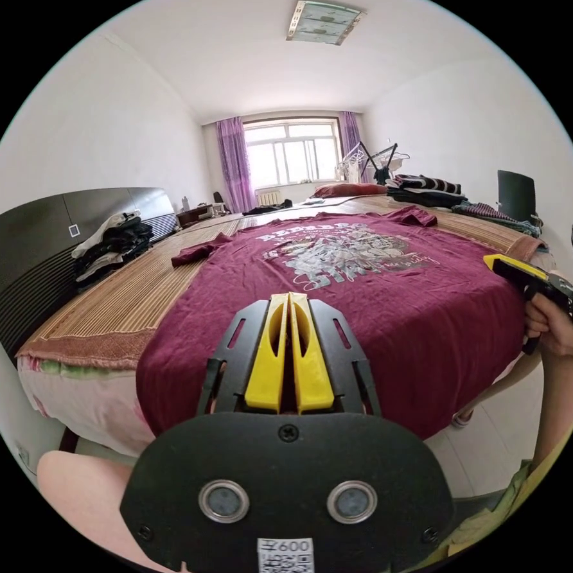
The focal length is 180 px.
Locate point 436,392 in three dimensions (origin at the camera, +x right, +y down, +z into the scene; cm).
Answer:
(15.7, 10.9, 12.7)

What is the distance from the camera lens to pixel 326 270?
11.86 inches

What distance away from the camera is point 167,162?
2159 millimetres

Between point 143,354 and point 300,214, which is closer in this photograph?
point 143,354

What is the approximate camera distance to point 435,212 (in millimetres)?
558

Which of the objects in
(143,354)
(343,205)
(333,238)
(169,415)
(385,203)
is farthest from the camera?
(343,205)

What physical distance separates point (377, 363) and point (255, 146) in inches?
201.26

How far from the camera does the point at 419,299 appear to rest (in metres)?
0.188

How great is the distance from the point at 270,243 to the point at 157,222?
6.809ft

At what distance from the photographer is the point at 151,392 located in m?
0.131

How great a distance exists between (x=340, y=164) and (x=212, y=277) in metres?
4.799

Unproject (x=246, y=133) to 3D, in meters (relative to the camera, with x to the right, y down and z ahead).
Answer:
(-1.001, -3.834, 3.548)

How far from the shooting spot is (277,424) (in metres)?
0.047

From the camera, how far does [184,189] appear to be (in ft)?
9.001

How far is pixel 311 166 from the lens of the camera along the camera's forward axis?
409.4 cm

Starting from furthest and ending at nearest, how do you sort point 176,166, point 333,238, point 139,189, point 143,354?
point 176,166
point 139,189
point 333,238
point 143,354

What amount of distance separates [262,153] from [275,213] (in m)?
3.936

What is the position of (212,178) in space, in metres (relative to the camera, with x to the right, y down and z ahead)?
(-1.820, -2.703, 3.840)

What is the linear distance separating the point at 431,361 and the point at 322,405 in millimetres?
160

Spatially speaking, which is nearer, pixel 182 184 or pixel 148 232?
pixel 148 232

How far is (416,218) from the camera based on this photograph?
529mm

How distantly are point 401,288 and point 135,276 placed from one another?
713mm

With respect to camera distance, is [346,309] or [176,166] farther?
[176,166]
